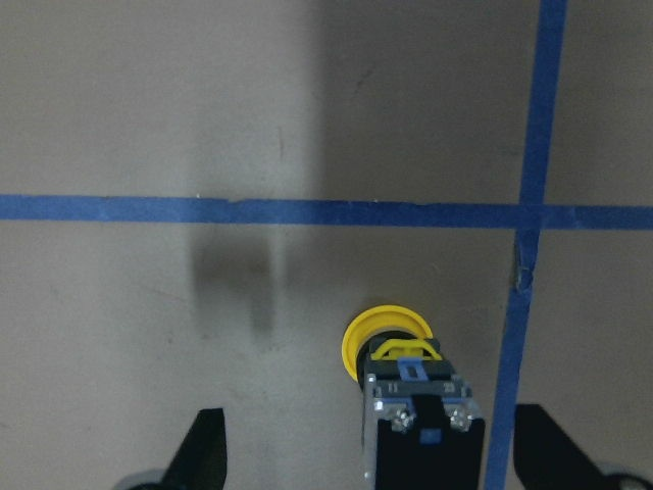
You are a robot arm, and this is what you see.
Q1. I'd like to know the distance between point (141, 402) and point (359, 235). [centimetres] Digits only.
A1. 12.2

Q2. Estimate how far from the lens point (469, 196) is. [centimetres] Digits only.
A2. 19.0

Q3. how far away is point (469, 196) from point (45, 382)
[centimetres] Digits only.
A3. 19.7

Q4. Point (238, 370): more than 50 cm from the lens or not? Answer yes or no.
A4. no

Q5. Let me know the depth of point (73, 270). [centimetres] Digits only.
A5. 19.1

